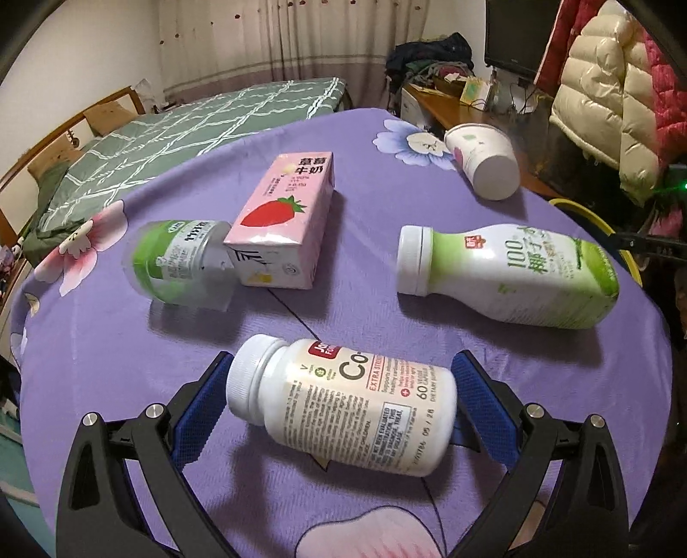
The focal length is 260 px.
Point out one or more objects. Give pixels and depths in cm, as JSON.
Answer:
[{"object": "supplement bottle", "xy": [344, 399], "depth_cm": 8.0}]

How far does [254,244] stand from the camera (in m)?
0.136

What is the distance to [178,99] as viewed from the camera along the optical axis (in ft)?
6.876

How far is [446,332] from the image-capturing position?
14.4 centimetres

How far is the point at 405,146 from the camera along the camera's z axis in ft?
0.963

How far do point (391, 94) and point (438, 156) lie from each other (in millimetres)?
2544

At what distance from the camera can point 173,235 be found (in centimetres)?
13.1

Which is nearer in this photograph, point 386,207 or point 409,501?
point 409,501

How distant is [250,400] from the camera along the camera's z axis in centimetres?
8.5

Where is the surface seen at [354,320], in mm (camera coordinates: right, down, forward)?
(8, 22, 151)

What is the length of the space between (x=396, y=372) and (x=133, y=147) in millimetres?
1838

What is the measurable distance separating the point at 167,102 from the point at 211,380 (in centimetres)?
355.5

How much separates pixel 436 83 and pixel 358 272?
1966 millimetres

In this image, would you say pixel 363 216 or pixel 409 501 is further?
pixel 363 216

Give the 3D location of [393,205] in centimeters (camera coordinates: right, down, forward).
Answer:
(4.6, -6.7, 21.9)

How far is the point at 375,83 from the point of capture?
2128 millimetres

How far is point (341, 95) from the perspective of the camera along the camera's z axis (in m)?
1.329

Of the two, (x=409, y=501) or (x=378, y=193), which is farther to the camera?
(x=378, y=193)
